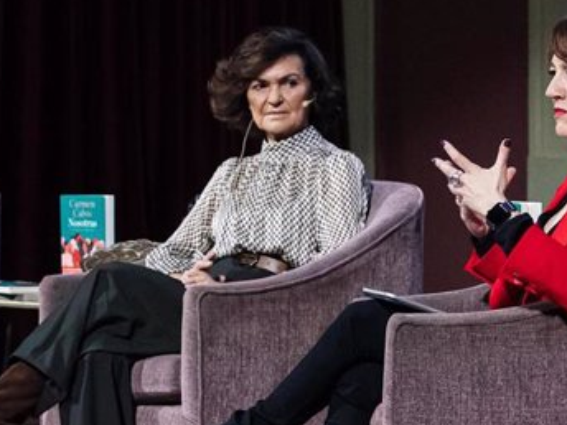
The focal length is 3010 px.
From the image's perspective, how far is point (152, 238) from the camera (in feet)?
33.3

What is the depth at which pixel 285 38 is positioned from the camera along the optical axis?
6.77 metres

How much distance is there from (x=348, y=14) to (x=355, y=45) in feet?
0.36

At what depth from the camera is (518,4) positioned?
9.52m

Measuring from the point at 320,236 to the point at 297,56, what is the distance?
518mm

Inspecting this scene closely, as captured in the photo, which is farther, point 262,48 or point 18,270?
point 18,270

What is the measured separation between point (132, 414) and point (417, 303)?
1256mm

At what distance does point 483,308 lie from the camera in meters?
5.37

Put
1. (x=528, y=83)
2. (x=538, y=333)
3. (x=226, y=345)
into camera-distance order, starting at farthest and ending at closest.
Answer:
(x=528, y=83)
(x=226, y=345)
(x=538, y=333)

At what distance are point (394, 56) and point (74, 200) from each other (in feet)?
9.04

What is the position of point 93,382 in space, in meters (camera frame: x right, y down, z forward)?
(-0.38, 0.34, 5.97)

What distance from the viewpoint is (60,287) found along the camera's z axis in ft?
21.0

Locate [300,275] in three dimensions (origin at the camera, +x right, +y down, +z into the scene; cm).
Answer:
(3, 12, 579)

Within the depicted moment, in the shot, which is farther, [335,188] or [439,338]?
[335,188]

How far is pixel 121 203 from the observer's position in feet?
33.2

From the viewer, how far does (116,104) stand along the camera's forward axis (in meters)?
10.1

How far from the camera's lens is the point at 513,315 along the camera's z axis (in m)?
4.49

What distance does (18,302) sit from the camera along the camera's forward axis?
6823mm

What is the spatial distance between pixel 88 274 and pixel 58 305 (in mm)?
305

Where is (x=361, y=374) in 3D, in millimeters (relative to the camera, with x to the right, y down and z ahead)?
(127, 264, 4896)

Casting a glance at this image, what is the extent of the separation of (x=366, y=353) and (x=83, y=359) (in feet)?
4.11

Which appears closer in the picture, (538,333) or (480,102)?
(538,333)

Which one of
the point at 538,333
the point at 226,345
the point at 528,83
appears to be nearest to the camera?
the point at 538,333
